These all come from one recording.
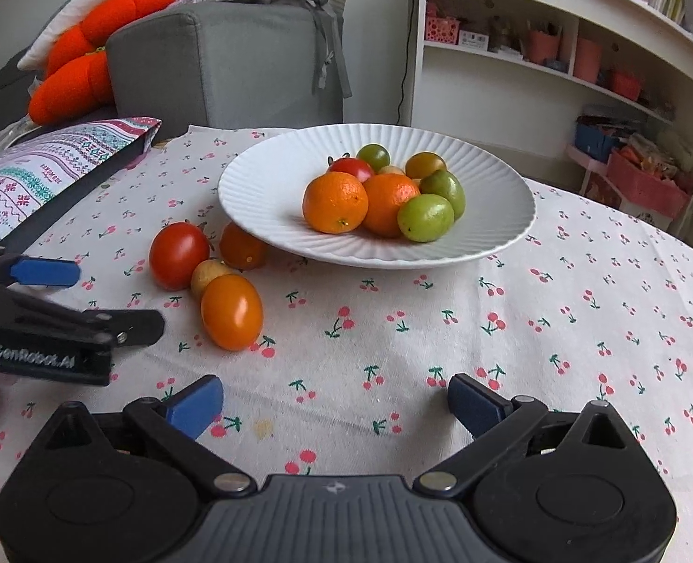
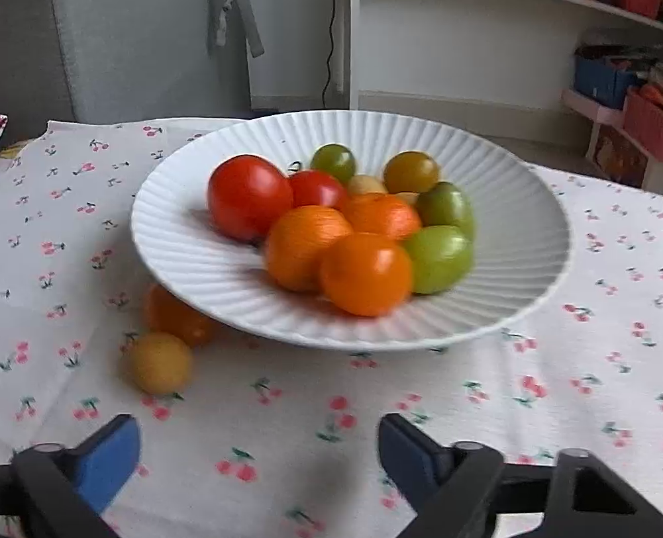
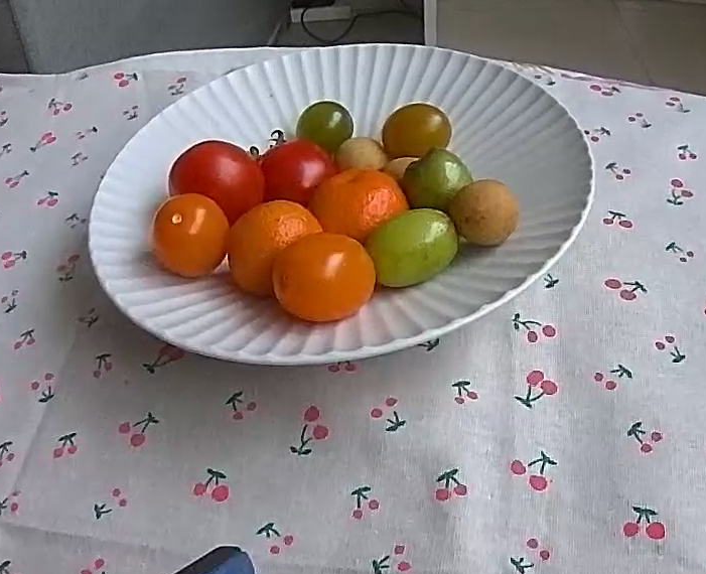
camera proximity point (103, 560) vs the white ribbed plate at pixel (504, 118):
point (103, 560)
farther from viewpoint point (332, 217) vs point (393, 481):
point (332, 217)
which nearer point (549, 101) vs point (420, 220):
point (420, 220)
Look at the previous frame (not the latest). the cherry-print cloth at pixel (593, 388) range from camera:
19.8 cm
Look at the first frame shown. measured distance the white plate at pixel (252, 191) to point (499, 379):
18.6 cm
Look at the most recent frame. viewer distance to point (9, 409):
30.0 cm
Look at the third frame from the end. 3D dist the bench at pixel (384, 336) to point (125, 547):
14.9 cm
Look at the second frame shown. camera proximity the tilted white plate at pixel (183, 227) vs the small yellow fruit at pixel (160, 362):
the small yellow fruit
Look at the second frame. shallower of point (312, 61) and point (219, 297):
point (219, 297)
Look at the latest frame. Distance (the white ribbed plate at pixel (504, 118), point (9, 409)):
25.8 cm
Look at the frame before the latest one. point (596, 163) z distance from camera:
122.0 cm
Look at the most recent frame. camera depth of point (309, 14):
124.0 cm
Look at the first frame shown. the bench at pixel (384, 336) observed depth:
17.2 cm
